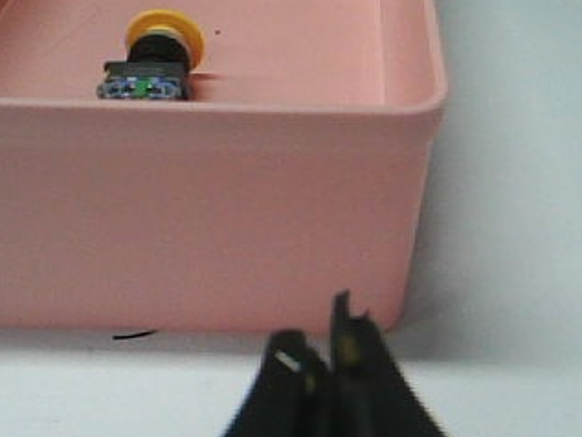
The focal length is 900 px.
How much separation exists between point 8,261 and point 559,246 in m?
0.209

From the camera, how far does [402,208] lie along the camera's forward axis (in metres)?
0.280

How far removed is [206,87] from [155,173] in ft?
0.626

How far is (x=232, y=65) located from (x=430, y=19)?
0.637 feet

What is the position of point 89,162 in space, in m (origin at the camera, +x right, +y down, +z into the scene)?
(-0.061, -0.017, 0.272)

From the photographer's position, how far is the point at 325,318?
31.6 cm

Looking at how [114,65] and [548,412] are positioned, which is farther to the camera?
[114,65]

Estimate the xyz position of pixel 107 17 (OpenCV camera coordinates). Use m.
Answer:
(-0.105, -0.115, 0.514)

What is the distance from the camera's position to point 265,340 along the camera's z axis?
0.322 meters

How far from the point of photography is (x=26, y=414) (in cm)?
30.2

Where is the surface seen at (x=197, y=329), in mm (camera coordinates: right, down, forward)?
(-33, 39, 324)

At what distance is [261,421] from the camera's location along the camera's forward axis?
0.296ft

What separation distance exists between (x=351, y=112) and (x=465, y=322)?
4.38 inches

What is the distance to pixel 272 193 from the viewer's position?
27.7 cm

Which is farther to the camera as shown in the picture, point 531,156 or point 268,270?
point 531,156

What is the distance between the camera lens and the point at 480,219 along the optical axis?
37.6cm

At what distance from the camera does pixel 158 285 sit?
1.010 feet

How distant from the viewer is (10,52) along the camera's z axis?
48.5 cm

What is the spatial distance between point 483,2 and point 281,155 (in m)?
0.310

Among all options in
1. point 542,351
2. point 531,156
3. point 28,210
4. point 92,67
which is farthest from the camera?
point 92,67

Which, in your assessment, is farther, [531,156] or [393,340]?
[531,156]

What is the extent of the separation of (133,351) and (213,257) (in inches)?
1.99

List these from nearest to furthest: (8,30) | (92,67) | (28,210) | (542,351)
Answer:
(28,210) → (542,351) → (92,67) → (8,30)
